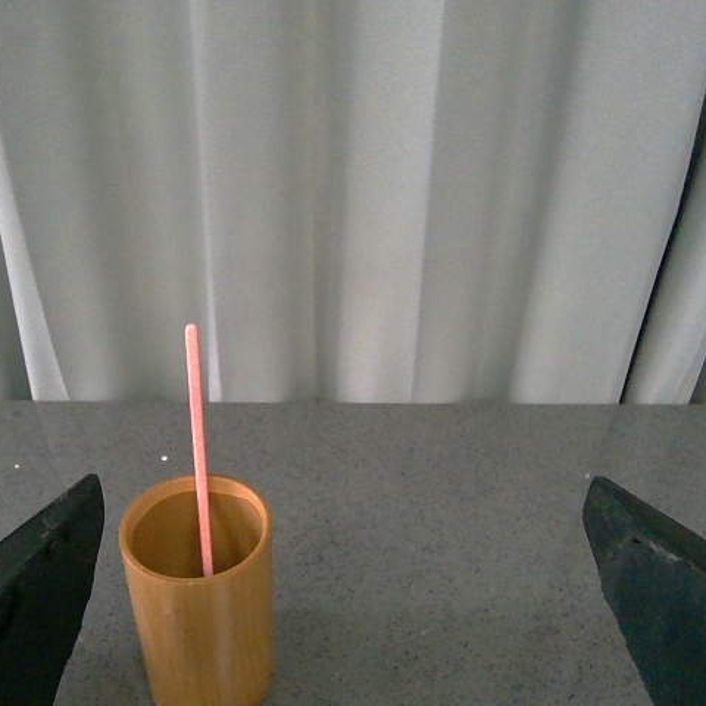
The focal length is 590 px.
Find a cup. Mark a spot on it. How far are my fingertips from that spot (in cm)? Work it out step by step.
Where the fingertips would meet: pixel (330, 492), depth: about 10.0 cm
Cup: pixel (203, 625), depth: about 29.5 cm
Forward = object depth - fingertip depth = 29.5 - 10.0 = 19.5 cm
Right of the fingertips: about -4.9 cm
Down from the fingertips: about 11.2 cm
Distance = sqrt(forward^2 + right^2 + down^2) = sqrt(19.5^2 + (-4.9)^2 + 11.2^2) = 23.0 cm
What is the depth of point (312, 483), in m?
0.532
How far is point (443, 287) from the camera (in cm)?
57.4
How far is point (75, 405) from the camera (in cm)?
64.8
